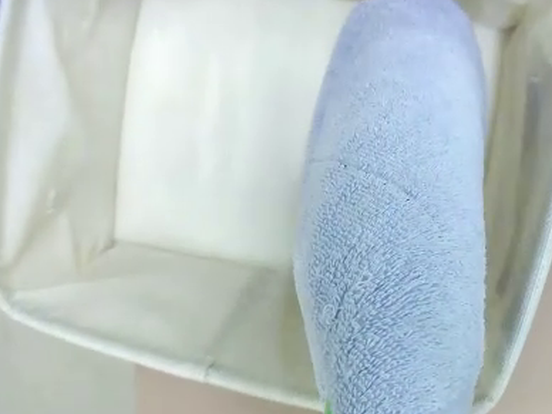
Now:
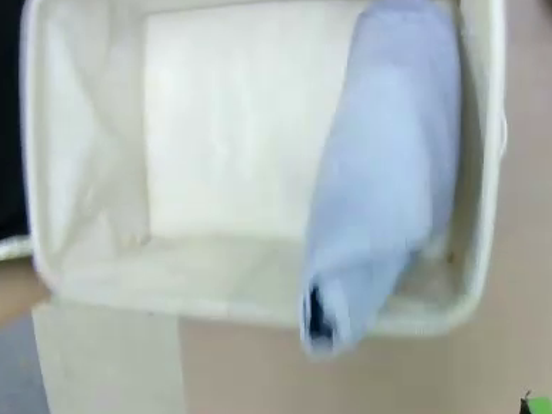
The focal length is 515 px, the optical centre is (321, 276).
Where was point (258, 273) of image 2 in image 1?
[241, 315]
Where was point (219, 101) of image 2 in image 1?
[214, 98]
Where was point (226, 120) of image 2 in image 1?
[220, 120]
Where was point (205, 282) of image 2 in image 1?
[180, 322]
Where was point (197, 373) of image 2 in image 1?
[151, 391]
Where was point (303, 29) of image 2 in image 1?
[326, 30]
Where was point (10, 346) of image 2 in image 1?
out of view
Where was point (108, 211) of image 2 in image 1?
[72, 211]
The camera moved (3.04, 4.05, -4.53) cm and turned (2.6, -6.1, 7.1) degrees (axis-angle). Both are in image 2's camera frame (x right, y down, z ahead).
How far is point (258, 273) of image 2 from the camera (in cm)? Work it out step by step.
Same point in image 1: (241, 315)
Lens distortion: small
With the camera's turn undone = (241, 315) rotated by (-2.6, 6.1, -7.1) degrees = (303, 344)
Disparity in y = 344 - 273 = 71 px
Pixels from centre = 344 - 276 = 68 px
Depth = (focal length · move down - pixels from centre · move ahead) / disparity = (515 · 4.05 - 68 · (-4.53)) / 71 = (2085.75 - (-308.04)) / 71 = 2393.79 / 71 = 33.7 cm
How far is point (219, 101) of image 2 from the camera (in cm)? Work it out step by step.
Same point in image 1: (214, 98)
Lens distortion: too large to triangulate
Estimated depth ≈ 38.9 cm
